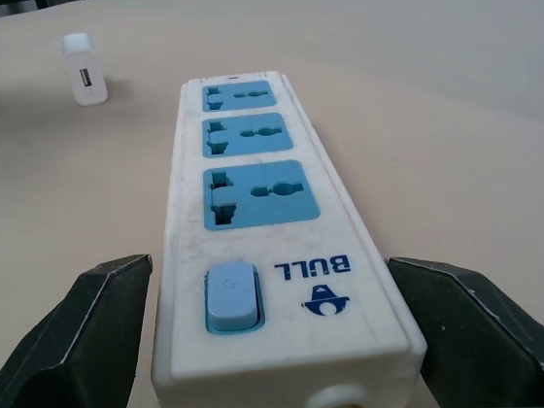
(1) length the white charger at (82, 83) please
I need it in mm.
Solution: 45mm
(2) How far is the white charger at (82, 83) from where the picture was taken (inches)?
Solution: 9.4in
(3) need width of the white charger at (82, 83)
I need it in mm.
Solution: 19mm
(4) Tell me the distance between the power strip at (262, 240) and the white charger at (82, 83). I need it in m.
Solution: 0.201m
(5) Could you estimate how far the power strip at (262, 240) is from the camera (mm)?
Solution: 96mm
